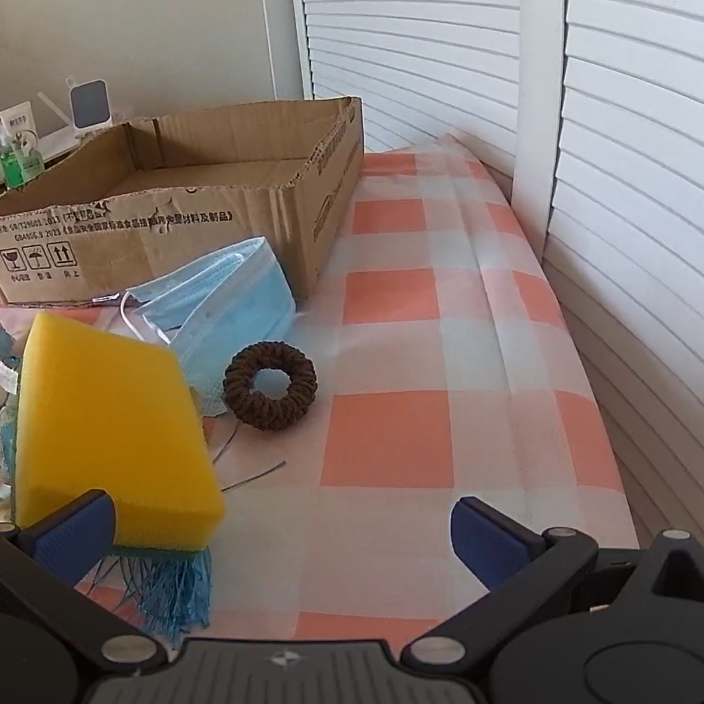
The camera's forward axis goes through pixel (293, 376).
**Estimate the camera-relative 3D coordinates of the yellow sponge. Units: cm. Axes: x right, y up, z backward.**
(-6.2, -1.0, -17.3)

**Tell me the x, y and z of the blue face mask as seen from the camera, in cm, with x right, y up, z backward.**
(-2.8, 4.0, -26.6)

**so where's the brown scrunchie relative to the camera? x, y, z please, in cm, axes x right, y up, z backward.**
(-1.3, -1.5, -23.5)

